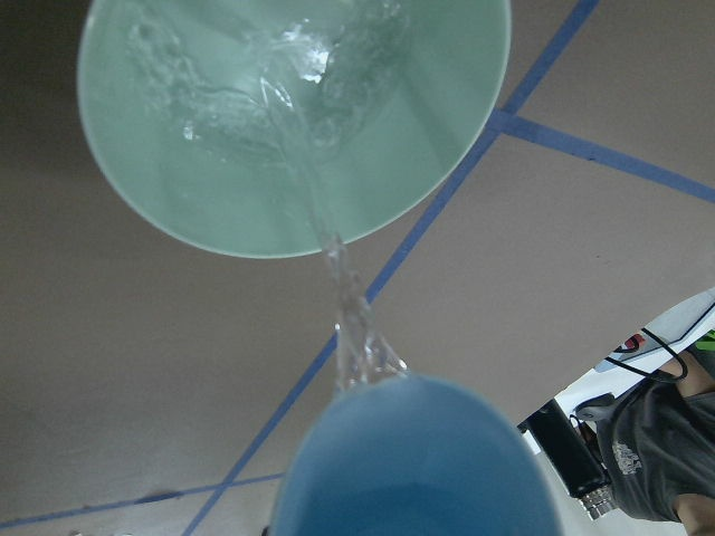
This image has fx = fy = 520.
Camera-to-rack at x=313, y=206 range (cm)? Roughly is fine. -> no rack in this image
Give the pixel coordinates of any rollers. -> not in the image
